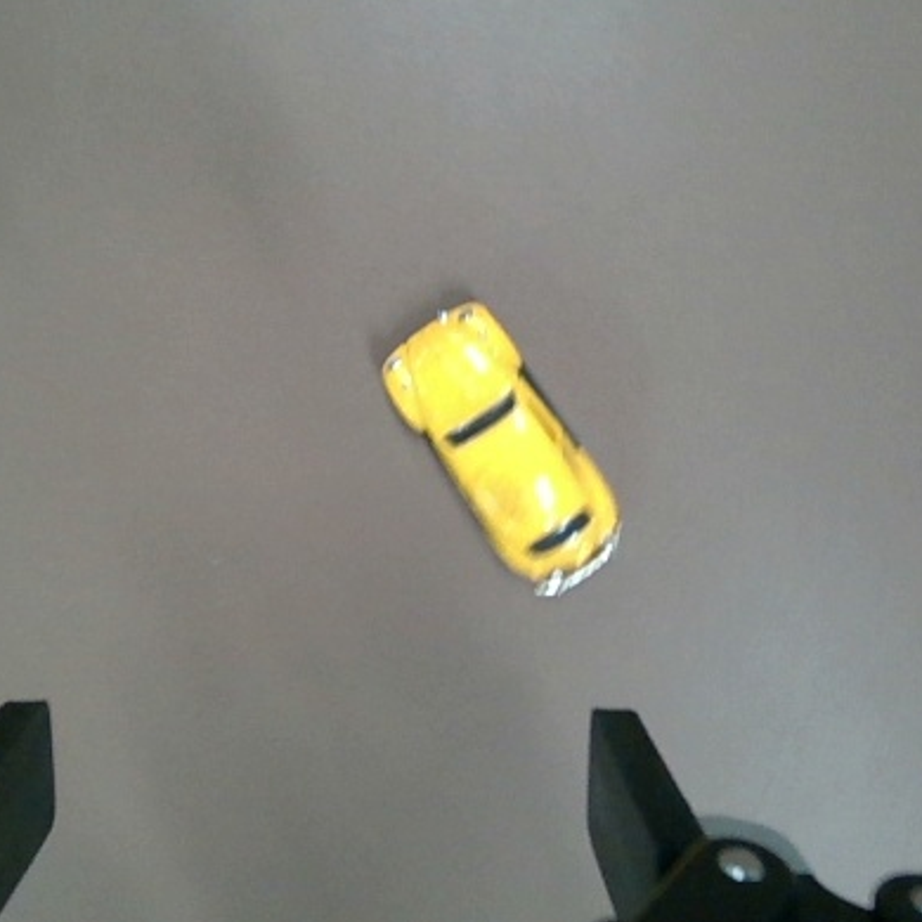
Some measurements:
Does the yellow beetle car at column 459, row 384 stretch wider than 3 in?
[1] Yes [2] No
2
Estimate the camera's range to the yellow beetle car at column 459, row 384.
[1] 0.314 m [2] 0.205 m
1
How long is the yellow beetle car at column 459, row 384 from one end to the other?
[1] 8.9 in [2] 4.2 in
2
